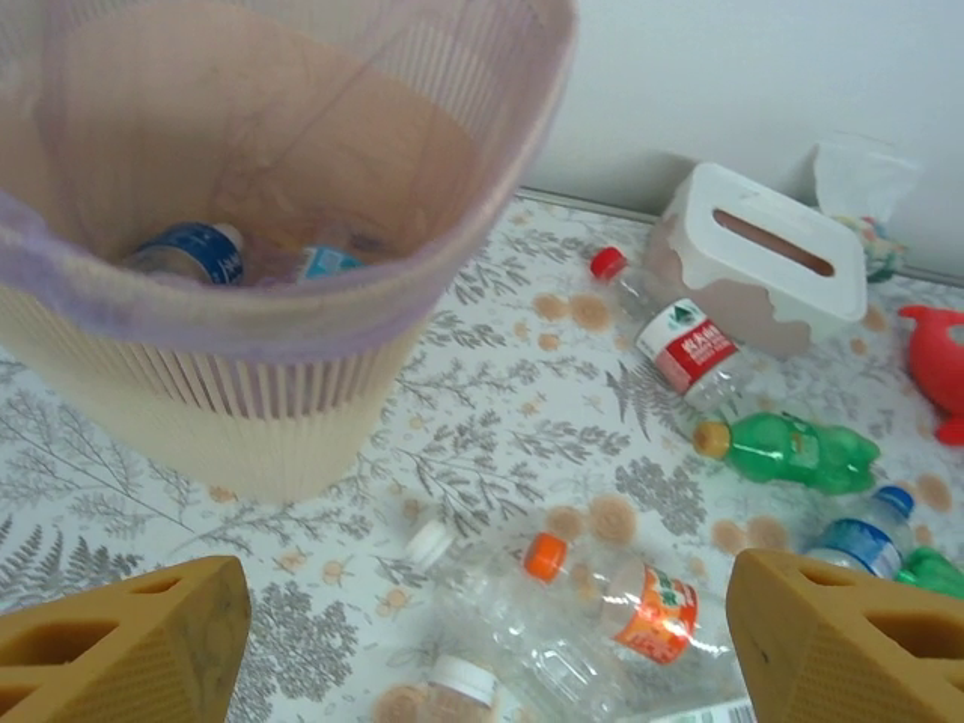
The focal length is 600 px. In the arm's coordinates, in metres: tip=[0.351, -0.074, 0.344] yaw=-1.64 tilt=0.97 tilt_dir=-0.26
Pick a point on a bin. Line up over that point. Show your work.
Bin: pixel (196, 407)
Going straight down, the gripper lands at: (347, 662)
Gap right in the picture ≈ -0.078 m
Gap up in the picture ≈ 0.080 m
Picture right, in the arm's axes = (cos(yaw), sin(yaw)) = (cos(-1.64), sin(-1.64)) = (-0.069, -0.998)
Picture up, in the arm's axes = (-sin(yaw), cos(yaw)) = (0.998, -0.069)
Move = gap right · picture right + gap up · picture up = -0.078 · (-0.069, -0.998) + 0.080 · (0.998, -0.069) = (0.085, 0.072) m
Goal = tip + move = (0.351, -0.074) + (0.085, 0.072) = (0.436, -0.002) m
Distance to move = √(0.085² + 0.072²) = 0.111 m
Already lined up (within 0.02 m)? 0.111 ≥ 0.02, so no
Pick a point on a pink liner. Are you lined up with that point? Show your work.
Pink liner: pixel (225, 302)
Going straight down, the gripper lands at: (347, 662)
Gap right in the picture ≈ -0.056 m
Gap up in the picture ≈ 0.067 m
Picture right, in the arm's axes = (cos(yaw), sin(yaw)) = (cos(-1.64), sin(-1.64)) = (-0.069, -0.998)
Picture up, in the arm's axes = (-sin(yaw), cos(yaw)) = (0.998, -0.069)
Move = gap right · picture right + gap up · picture up = -0.056 · (-0.069, -0.998) + 0.067 · (0.998, -0.069) = (0.071, 0.051) m
Goal = tip + move = (0.351, -0.074) + (0.071, 0.051) = (0.422, -0.023) m
Distance to move = √(0.071² + 0.051²) = 0.087 m
Lined up (within 0.02 m)? 0.087 ≥ 0.02, so no
